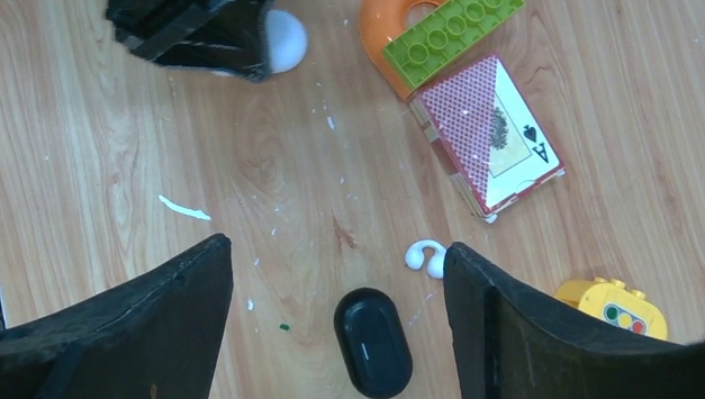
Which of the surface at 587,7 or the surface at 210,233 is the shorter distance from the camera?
The surface at 210,233 is closer.
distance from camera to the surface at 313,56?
Approximately 31.6 centimeters.
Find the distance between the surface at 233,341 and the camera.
I'd estimate 29.4 centimeters.
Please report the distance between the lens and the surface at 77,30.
29.6 centimeters or so.
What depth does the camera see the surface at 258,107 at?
It's 30.8 centimeters away.
